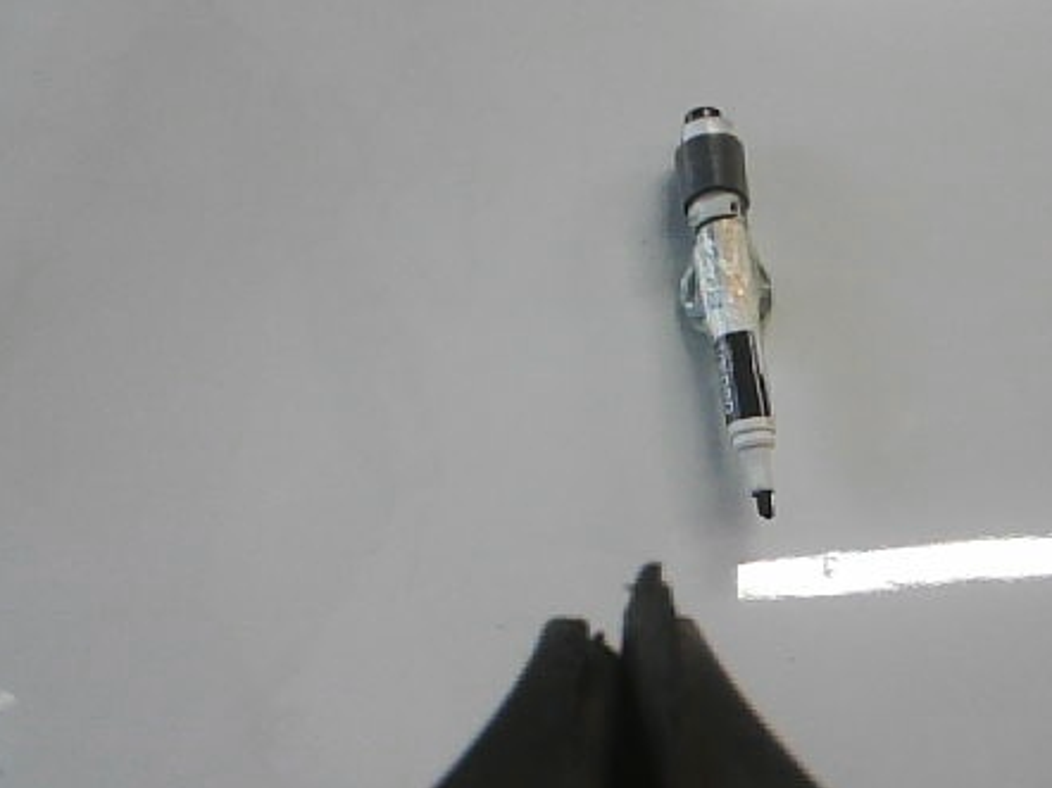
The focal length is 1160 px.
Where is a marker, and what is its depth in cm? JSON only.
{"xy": [727, 286], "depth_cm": 36.9}
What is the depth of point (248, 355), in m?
0.398
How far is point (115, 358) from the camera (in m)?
0.399
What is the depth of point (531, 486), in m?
0.383
